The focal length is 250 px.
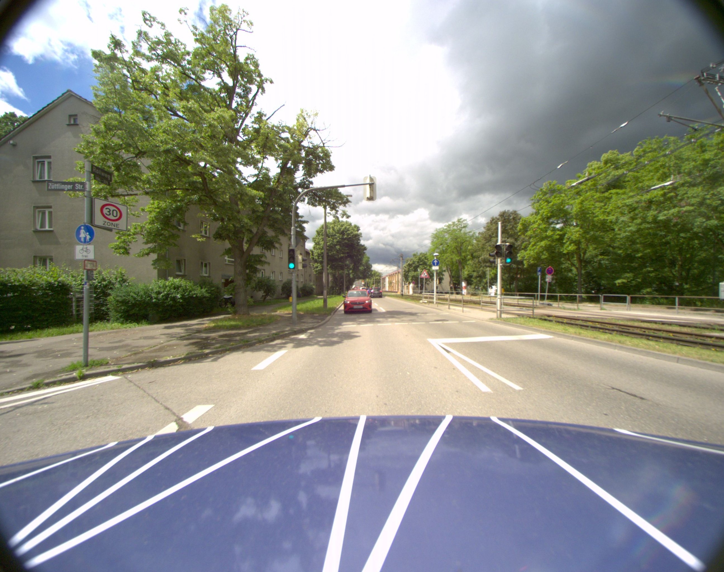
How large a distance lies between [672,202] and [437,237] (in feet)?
120

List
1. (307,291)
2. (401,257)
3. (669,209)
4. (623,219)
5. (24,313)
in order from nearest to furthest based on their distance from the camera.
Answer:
1. (24,313)
2. (669,209)
3. (623,219)
4. (307,291)
5. (401,257)

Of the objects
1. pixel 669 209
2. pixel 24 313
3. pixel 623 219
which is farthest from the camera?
pixel 623 219

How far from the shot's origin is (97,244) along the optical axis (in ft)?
45.5

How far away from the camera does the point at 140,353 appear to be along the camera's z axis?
264 inches

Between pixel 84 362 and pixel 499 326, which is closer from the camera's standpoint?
pixel 84 362

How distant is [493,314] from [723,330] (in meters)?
6.76

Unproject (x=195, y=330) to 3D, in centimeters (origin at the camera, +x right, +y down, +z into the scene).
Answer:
(-657, 163, 992)

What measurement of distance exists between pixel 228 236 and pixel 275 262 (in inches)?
750

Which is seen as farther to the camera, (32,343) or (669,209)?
(669,209)

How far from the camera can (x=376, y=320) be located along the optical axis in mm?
11740

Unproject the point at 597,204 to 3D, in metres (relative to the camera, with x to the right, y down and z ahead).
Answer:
(19.94, -7.13, 21.63)

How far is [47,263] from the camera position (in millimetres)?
14287

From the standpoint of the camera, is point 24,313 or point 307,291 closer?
point 24,313

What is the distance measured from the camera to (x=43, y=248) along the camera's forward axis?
14094 mm

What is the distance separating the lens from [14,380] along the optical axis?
504 centimetres

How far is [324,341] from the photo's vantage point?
26.3 feet

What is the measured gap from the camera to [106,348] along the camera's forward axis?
23.7 feet

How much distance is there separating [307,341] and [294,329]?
2.09m

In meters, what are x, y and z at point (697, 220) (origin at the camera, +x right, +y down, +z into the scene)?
(17.93, -3.65, 13.63)

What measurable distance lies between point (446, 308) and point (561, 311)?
6.07m

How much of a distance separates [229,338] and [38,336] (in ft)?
21.6

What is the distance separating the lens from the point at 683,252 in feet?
57.7
